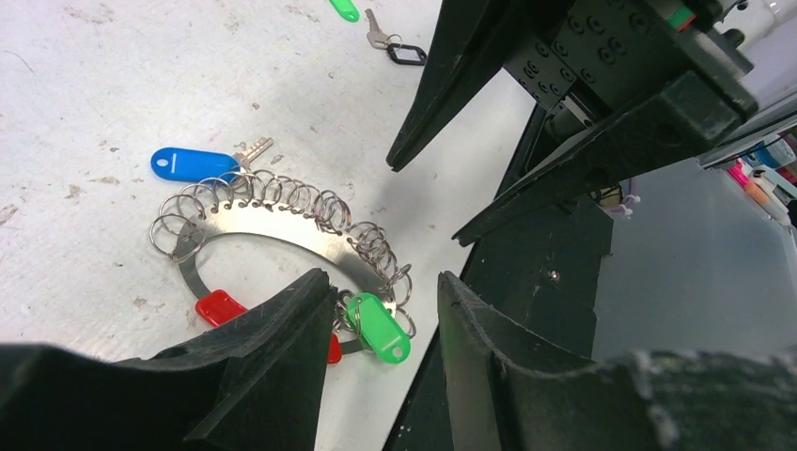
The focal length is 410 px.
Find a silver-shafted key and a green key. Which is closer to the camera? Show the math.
Silver-shafted key: at (377, 38), depth ~ 38.5 cm
Green key: at (382, 334), depth ~ 24.1 cm
Compare the depths: 24.1 < 38.5
Closer to the camera: green key
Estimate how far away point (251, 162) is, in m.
0.266
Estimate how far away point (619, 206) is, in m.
0.462
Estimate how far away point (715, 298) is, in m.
0.488
